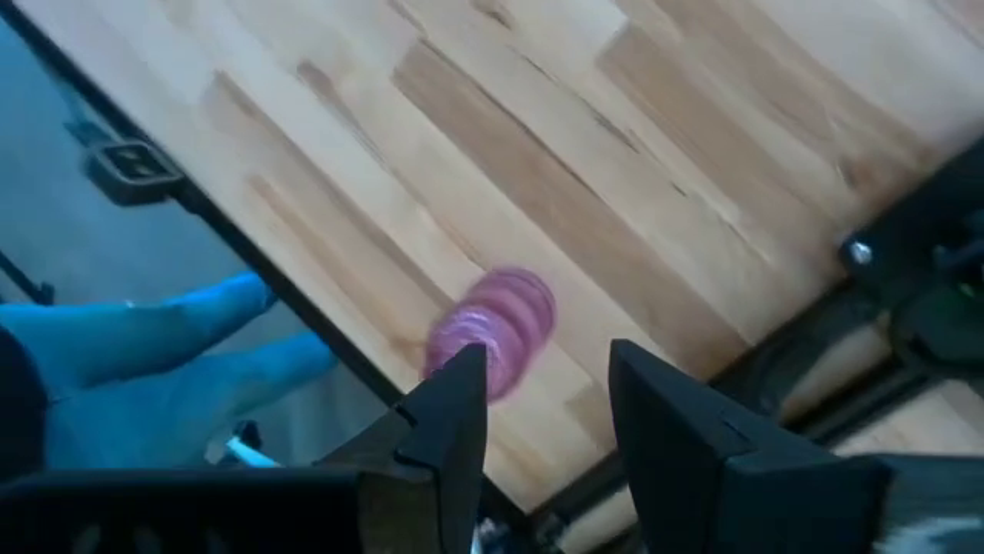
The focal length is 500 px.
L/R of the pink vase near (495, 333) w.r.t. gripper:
left
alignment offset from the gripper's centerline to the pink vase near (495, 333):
1.4 cm to the left / 7.2 cm down
